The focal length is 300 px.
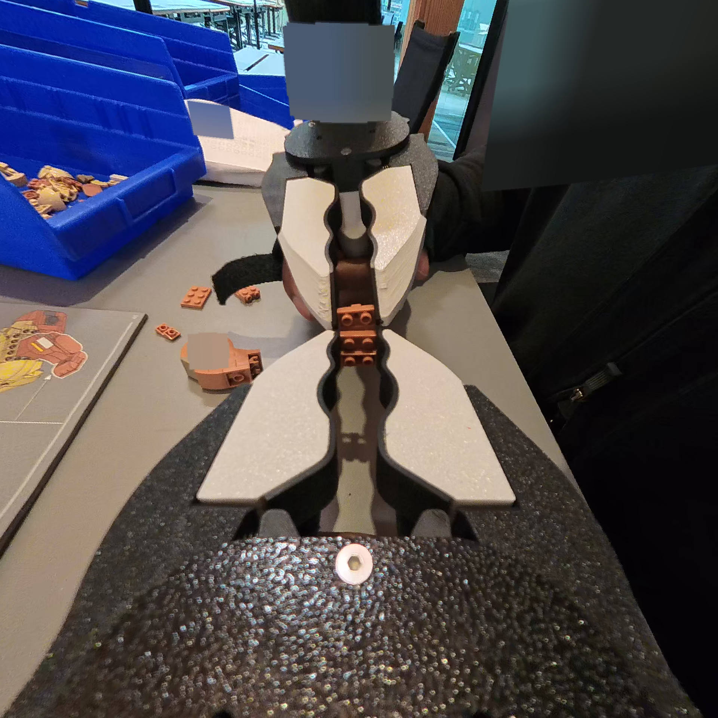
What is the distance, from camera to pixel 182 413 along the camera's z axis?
0.18 metres

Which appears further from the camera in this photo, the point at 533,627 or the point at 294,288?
the point at 294,288

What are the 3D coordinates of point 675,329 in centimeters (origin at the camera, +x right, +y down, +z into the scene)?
(15.9, -1.5, 15.1)

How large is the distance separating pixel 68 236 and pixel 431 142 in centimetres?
383.5

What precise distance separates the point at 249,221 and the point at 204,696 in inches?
15.19

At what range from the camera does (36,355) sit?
19.3cm

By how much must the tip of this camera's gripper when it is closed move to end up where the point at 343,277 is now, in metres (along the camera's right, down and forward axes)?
(-0.010, -0.044, 0.058)

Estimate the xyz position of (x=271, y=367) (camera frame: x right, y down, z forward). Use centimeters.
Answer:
(-2.9, 0.3, 10.1)

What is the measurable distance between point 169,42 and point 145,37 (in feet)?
0.69

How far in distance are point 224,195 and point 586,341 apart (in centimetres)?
41.7

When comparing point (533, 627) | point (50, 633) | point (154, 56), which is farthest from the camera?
point (154, 56)

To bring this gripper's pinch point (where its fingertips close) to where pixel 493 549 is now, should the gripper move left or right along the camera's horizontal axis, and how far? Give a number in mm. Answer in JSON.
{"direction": "right", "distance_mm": 25}

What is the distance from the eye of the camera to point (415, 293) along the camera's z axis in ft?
0.99

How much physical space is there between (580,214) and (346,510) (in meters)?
0.26

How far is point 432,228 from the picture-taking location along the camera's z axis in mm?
301

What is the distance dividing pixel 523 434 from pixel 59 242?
296mm

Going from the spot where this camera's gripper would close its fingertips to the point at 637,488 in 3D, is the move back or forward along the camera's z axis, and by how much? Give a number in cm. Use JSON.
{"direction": "forward", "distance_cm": 2.0}

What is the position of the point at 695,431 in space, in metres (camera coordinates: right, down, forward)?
(0.155, 0.034, 0.139)

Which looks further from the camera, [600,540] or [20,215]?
[20,215]

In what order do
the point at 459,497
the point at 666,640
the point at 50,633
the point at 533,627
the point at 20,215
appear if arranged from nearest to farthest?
the point at 533,627 → the point at 459,497 → the point at 50,633 → the point at 666,640 → the point at 20,215

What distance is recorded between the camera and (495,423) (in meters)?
0.08

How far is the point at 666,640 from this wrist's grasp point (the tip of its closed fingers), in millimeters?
215

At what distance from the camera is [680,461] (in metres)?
0.14

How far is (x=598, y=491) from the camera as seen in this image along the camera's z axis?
0.18 meters

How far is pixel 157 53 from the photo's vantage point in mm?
410

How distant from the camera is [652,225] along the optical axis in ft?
0.55
